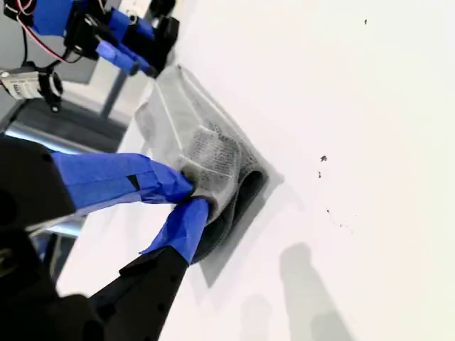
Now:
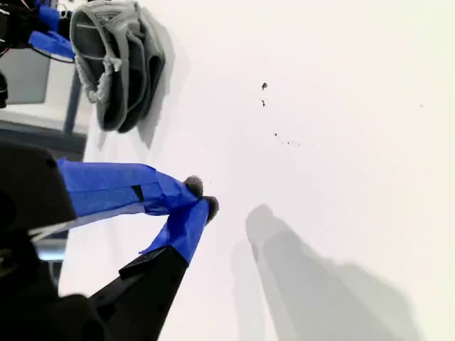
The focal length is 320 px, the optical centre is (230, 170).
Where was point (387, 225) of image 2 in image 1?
out of view
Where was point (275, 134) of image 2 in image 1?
[327, 211]
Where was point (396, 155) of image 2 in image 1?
out of view
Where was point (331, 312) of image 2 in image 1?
out of view
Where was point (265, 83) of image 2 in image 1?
[325, 156]
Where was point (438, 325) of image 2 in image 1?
out of view
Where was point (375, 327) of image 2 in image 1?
out of view
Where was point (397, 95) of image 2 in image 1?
out of view
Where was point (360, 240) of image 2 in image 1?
out of view
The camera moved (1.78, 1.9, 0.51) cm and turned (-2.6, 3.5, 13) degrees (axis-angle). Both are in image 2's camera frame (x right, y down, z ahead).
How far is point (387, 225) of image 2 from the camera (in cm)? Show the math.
Match in image 1: out of view, so can't triangulate
Estimated depth ≈ 10.0 cm
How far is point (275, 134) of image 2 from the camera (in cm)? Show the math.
Match in image 1: (327, 211)
Lens distortion: small
Without the rotation = (327, 211) rotated by (2.6, -3.5, -13) degrees = (311, 176)
Shift in y = 176 - 134 = 42 px
Pixels from centre = 176 - 170 = 6 px
Depth = (focal length * move down - pixels from centre * move ahead) / shift = (320 * 1.9 - 6 * 0.51) / 42 = (608 - 3.06) / 42 = 604.94 / 42 = 14.4 cm
